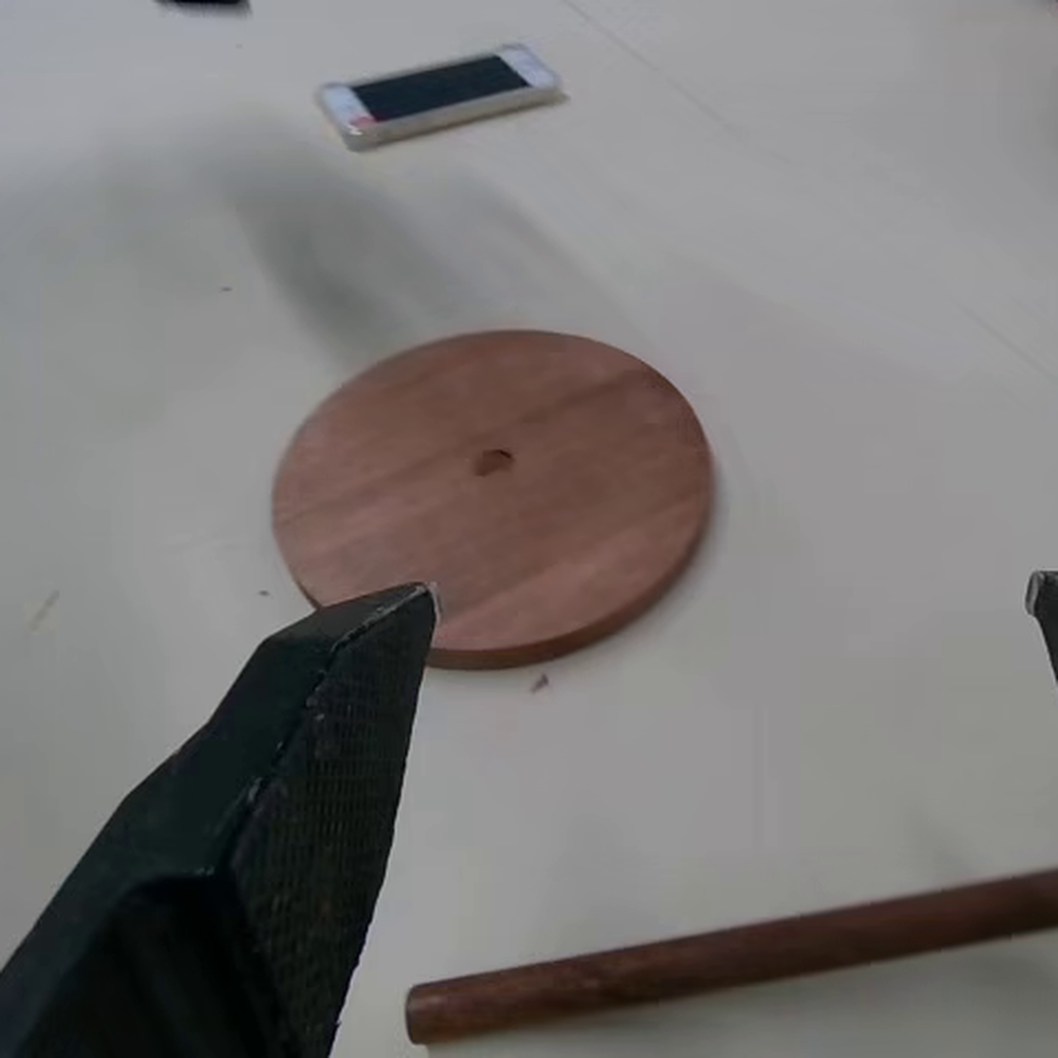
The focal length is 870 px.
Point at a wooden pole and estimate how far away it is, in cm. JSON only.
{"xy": [611, 990], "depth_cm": 17.7}
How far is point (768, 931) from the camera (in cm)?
18.5
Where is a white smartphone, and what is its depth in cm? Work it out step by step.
Pixel: (373, 111)
Edge pixels: (331, 120), (551, 71)
Size in pixels = √((551 − 331)² + (120 − 71)²) = 225 px
Real size ≈ 12.0 cm
Distance from the camera = focal length × real size ÷ size in pixels = 870 × 12.0 ÷ 225 = 46.4 cm
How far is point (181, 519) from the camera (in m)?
0.273
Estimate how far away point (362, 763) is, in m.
0.077
